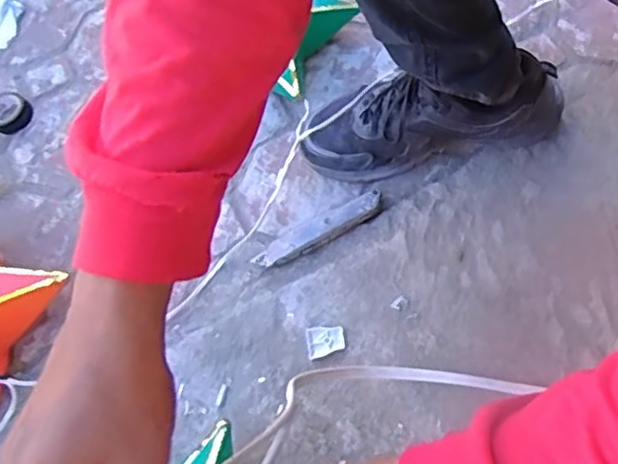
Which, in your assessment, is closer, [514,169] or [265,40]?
[265,40]

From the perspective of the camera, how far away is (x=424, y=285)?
676 millimetres

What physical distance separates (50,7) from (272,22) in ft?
2.58

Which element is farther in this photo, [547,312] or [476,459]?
[547,312]

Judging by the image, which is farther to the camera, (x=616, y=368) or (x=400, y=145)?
(x=400, y=145)

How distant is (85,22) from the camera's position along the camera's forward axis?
971mm

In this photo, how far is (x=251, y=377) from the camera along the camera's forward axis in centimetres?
69.6

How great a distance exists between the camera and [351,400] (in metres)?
0.66

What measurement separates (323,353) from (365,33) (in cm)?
42.8

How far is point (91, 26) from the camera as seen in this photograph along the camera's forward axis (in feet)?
3.16

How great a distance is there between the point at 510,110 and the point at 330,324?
11.77 inches

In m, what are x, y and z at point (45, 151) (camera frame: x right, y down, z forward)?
(-0.322, -0.105, 0.890)

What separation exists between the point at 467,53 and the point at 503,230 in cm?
20.7

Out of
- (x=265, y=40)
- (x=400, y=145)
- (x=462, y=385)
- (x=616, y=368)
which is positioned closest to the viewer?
(x=616, y=368)

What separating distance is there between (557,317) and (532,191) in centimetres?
14.7

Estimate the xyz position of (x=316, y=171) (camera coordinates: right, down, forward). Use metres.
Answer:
(0.015, -0.072, 0.765)

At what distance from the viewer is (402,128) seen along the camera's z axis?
675 mm

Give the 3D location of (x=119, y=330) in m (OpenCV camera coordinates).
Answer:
(-0.082, 0.045, 0.317)

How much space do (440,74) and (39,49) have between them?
637 millimetres

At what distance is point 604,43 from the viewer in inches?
29.10

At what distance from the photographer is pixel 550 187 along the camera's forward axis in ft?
2.23

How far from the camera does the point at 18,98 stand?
93.0 centimetres

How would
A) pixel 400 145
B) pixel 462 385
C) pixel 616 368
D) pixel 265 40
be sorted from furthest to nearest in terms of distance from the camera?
pixel 400 145 > pixel 462 385 > pixel 265 40 > pixel 616 368
